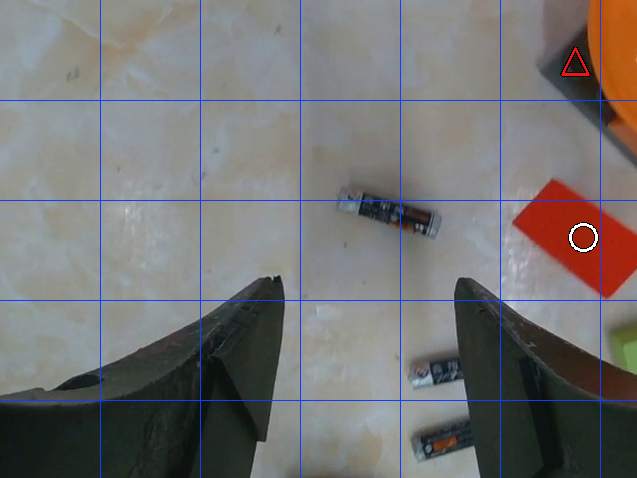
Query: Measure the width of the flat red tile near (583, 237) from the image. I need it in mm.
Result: 26 mm
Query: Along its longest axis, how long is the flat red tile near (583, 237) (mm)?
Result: 48 mm
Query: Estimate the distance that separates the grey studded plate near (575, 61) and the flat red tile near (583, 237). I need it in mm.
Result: 66 mm
